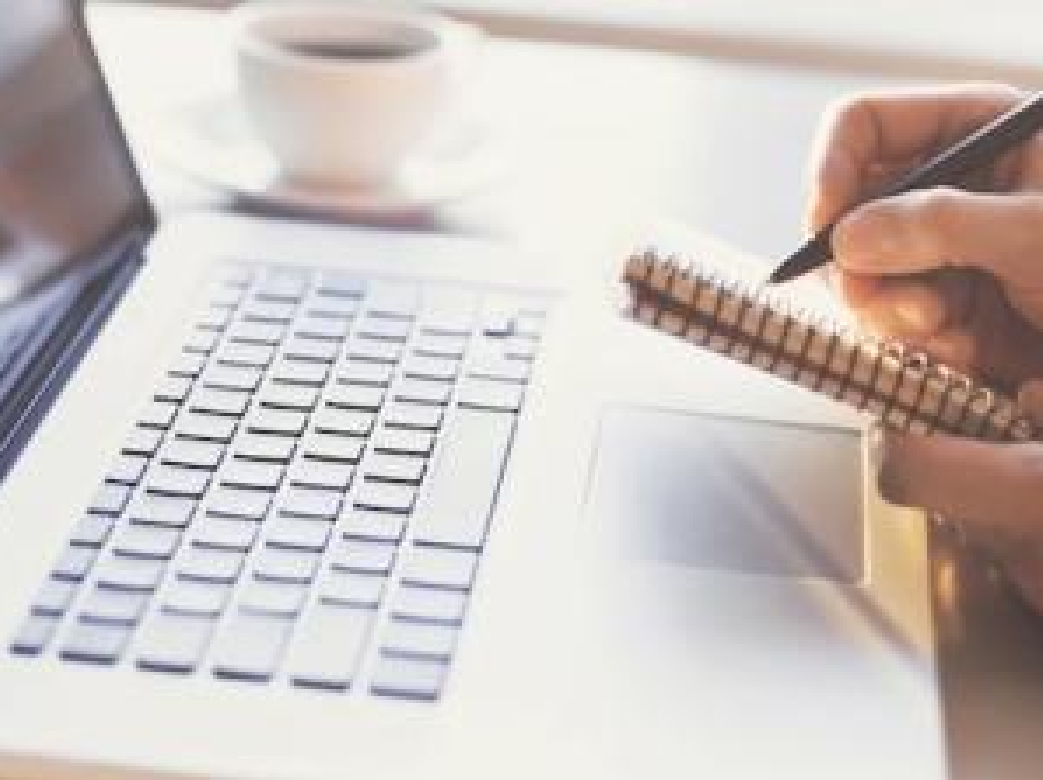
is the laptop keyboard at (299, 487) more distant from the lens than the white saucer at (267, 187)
no
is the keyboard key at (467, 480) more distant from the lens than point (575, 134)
no
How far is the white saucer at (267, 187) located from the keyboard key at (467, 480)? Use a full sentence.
As the crow flies, the white saucer at (267, 187) to the keyboard key at (467, 480) is 29.8 centimetres.
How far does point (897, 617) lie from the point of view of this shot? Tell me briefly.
The z-distance from the camera to point (897, 617) is 94.5 centimetres.
